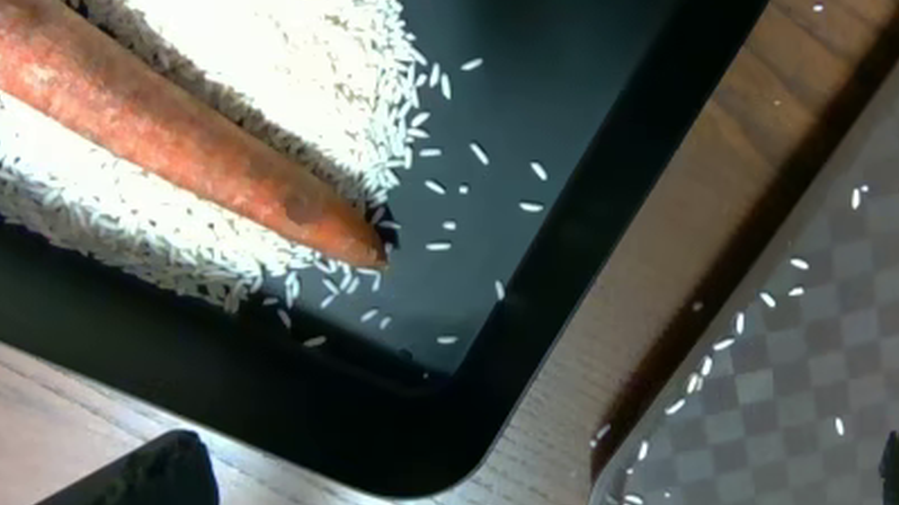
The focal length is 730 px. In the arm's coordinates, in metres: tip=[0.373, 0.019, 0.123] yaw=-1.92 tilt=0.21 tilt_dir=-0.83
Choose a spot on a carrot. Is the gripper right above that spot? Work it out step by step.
Carrot: pixel (10, 34)
Going straight down, the gripper lands at: (498, 207)
Error right in the picture: about -0.114 m
Error up in the picture: about 0.051 m
Picture right, in the arm's axes = (cos(yaw), sin(yaw)) = (cos(-1.92), sin(-1.92)) = (-0.342, -0.940)
Picture up, in the arm's axes = (-sin(yaw), cos(yaw)) = (0.940, -0.342)
Move = error right * picture right + error up * picture up = -0.114 * (-0.342, -0.940) + 0.051 * (0.940, -0.342) = (0.087, 0.090) m
New position = tip + move = (0.373, 0.019) + (0.087, 0.090) = (0.460, 0.109) m
Length of the move = sqrt(0.087^2 + 0.090^2) = 0.125 m
Lined up (within 0.02 m)? 0.125 >= 0.02, so no
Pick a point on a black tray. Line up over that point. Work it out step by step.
Black tray: pixel (607, 16)
Going straight down, the gripper lands at: (498, 207)
Error right in the picture: about 0.031 m
Error up in the picture: about 0.055 m
Picture right, in the arm's axes = (cos(yaw), sin(yaw)) = (cos(-1.92), sin(-1.92)) = (-0.342, -0.940)
Picture up, in the arm's axes = (-sin(yaw), cos(yaw)) = (0.940, -0.342)
Move = error right * picture right + error up * picture up = 0.031 * (-0.342, -0.940) + 0.055 * (0.940, -0.342) = (0.041, -0.048) m
New position = tip + move = (0.373, 0.019) + (0.041, -0.048) = (0.414, -0.029) m
Length of the move = sqrt(0.041^2 + (-0.048)^2) = 0.063 m
Lined up to begin with (within 0.02 m)? 0.063 >= 0.02, so no
